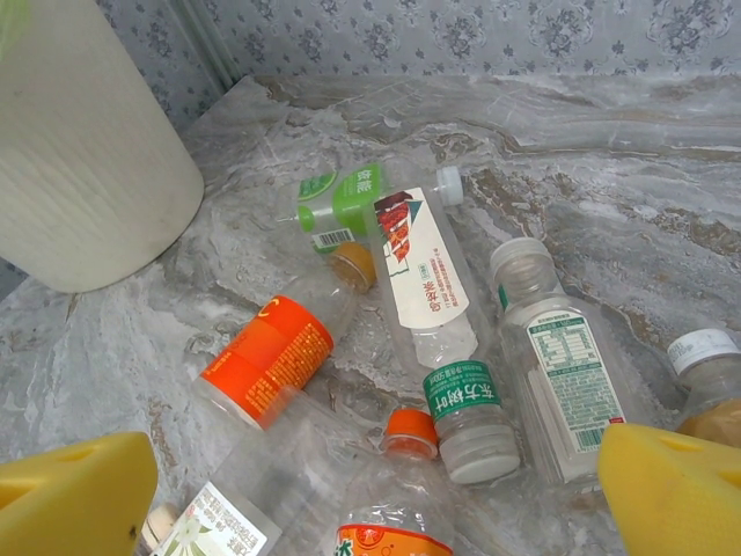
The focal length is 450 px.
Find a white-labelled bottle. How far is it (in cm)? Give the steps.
Location: (570, 373)
Edges: (513, 374), (616, 347)
Span in the image = √((616 − 513)² + (374 − 347)²) = 106 px
True span ≈ 5.4 cm
Depth = focal length × true span / span in the image = 450 × 5.4 / 106 = 22.9 cm
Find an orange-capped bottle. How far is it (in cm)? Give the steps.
Location: (290, 338)
Edges: (265, 304), (323, 359)
Span in the image = √((323 − 265)² + (359 − 304)²) = 80 px
True span ≈ 5.6 cm
Depth = focal length × true span / span in the image = 450 × 5.6 / 80 = 31.5 cm
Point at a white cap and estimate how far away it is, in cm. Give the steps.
Location: (703, 344)
Edges: (696, 331), (706, 359)
Span in the image = √((706 − 696)² + (359 − 331)²) = 30 px
True span ≈ 1.5 cm
Depth = focal length × true span / span in the image = 450 × 1.5 / 30 = 22.5 cm
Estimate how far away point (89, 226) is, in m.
0.41
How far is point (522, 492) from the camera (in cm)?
25.1
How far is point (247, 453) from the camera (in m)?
0.31
